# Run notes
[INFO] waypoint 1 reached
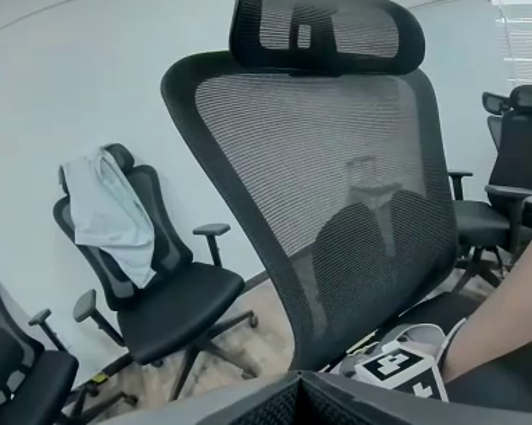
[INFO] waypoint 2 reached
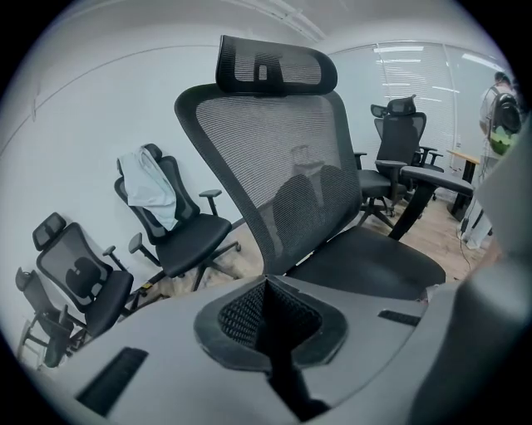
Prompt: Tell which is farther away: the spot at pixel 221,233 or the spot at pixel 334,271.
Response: the spot at pixel 221,233

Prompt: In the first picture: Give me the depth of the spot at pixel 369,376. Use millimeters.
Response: about 140 mm

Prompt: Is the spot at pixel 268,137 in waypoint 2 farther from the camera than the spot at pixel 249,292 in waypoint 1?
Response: no

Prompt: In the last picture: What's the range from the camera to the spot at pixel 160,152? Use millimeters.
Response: about 743 mm

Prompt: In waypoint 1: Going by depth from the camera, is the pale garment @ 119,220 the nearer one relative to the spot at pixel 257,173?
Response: no

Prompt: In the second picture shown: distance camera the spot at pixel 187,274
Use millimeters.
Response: about 1023 mm

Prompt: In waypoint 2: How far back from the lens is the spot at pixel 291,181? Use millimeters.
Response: about 295 mm

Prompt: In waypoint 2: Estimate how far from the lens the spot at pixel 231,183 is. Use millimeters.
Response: about 233 mm

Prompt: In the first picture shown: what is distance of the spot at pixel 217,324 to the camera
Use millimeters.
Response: about 1006 mm

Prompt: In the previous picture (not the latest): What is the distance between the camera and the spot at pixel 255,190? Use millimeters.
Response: about 272 mm

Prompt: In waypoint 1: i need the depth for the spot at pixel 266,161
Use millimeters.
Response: about 283 mm

